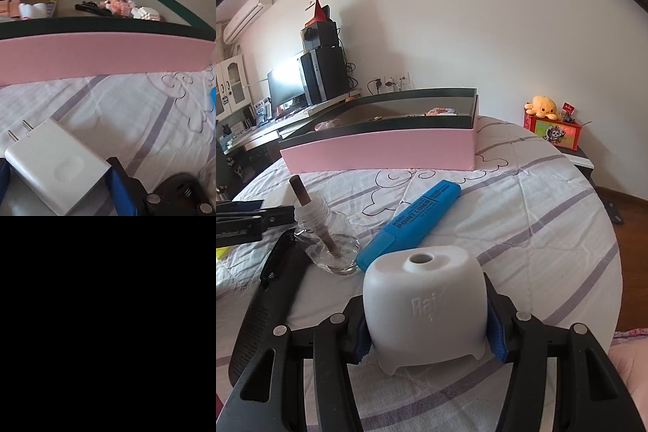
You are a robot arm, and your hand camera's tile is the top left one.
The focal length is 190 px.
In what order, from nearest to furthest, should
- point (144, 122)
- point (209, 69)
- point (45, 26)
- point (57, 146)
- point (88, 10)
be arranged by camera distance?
point (57, 146) → point (45, 26) → point (144, 122) → point (209, 69) → point (88, 10)

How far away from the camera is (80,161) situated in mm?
97

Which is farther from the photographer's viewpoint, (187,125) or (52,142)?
(187,125)

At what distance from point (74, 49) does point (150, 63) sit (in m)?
0.08

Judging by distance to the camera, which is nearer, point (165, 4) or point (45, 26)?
point (45, 26)

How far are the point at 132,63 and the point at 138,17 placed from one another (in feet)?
0.38

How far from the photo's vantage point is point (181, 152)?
0.14 m

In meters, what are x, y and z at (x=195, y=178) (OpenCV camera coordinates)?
(0.065, 0.048, 0.121)

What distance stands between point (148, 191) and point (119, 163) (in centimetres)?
3.4

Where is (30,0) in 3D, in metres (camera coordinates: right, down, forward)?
(-0.126, -0.195, 0.285)

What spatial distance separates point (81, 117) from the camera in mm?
145

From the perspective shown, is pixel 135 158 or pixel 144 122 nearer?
pixel 135 158

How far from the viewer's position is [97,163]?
0.10 meters

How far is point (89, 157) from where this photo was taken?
10.1 cm

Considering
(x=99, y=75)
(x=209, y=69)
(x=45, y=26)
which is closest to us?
(x=45, y=26)

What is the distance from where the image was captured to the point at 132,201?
0.08 meters

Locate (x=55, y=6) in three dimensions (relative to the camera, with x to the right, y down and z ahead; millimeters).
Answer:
(-64, -138, 227)

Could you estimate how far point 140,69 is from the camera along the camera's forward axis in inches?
7.70

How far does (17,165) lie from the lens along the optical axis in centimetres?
9.1

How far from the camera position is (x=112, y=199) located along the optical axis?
0.356 feet

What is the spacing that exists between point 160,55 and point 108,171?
13.4cm

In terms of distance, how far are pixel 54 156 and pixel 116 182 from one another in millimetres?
36

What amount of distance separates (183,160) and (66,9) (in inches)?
10.41
